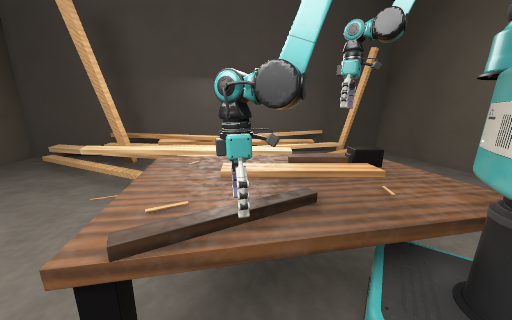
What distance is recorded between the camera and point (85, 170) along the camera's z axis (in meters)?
2.269

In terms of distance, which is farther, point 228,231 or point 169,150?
point 169,150

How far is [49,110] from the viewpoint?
270.0cm

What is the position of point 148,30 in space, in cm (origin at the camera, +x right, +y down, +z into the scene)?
(-142.0, -171.1, 272.4)

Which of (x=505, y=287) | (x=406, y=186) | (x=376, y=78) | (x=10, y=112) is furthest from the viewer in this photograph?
(x=376, y=78)

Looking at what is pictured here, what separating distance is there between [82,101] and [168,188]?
3002 mm

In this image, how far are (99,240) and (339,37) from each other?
3.919 m

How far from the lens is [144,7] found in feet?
8.716

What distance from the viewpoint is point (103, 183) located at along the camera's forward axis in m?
1.899

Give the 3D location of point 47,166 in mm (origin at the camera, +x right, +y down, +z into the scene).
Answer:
(-2413, 75, 2386)

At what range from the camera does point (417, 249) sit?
703 mm

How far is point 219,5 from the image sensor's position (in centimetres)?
282.8

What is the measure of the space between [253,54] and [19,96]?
3080mm

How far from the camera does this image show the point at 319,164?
963 mm

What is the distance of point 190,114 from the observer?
307.9cm

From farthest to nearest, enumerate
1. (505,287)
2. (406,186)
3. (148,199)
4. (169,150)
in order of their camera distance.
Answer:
(169,150), (406,186), (148,199), (505,287)

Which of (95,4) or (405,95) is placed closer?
(95,4)

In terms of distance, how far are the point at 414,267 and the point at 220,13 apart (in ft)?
11.102

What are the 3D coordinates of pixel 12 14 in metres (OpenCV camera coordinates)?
(-2.843, -1.699, 2.407)

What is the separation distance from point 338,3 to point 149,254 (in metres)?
4.052

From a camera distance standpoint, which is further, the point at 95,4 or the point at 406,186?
the point at 95,4

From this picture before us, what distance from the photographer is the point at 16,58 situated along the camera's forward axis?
2507 mm

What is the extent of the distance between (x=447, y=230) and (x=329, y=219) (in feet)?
1.038
